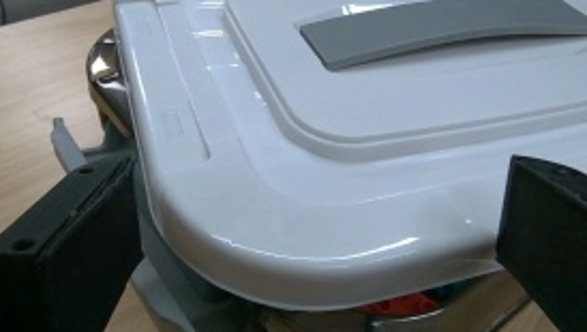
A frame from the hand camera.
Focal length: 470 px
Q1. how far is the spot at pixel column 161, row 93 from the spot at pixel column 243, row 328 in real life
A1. The distance is about 6.5cm.

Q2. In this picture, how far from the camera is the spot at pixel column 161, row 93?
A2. Somewhere near 12.5cm.

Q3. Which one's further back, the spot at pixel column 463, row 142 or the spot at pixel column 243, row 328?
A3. Looks like the spot at pixel column 463, row 142.

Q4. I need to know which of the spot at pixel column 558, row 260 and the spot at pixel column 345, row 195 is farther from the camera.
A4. The spot at pixel column 345, row 195 is farther.

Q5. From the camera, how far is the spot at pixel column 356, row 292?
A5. 8.3cm.

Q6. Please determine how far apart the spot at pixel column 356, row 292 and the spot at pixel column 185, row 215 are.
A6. About 3.4cm apart.

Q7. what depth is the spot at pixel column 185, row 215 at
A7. 8.6cm from the camera.

